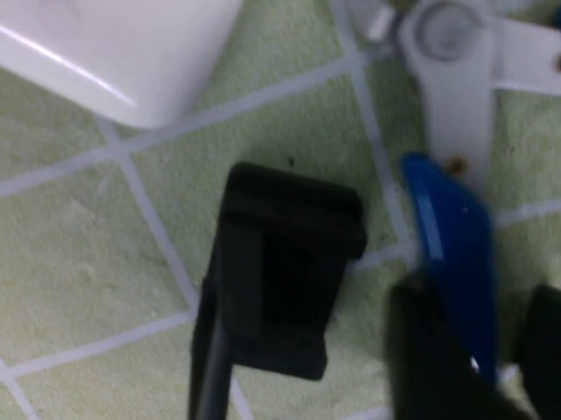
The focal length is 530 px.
1. what depth is the pliers near 456,254 at
Reply in plain English.
I'd say 4.0 inches.
2. How far away does point 239,144 sit from the point where this was shot? Reply in plain English.
It's about 4.3 inches away.
3. depth of point 271,65
Reply in plain English.
It's 4.0 inches away.
4. How far is it from point 373,59 over to the pliers near 456,254? Reply in plain English.
About 1.6 inches apart.
